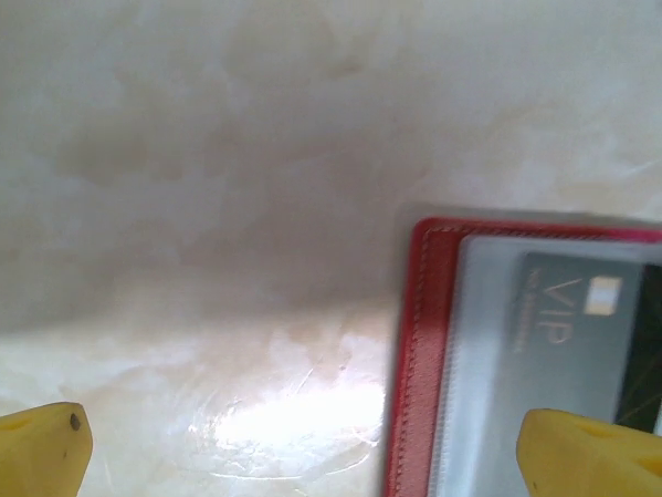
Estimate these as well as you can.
wrist camera vertical offset from the gripper's centerline to the small red folding wallet
Answer in mm. No need to be exact. Digits only. Use signs: + is up.
=> 26
How far is the small red folding wallet displaced sideways from the gripper fingers, in mm? No need to be exact. Digits only. Positive means right.
=> 38
remaining end effector advance to the small red folding wallet, in mm? No need to be exact. Digits only.
=> 46
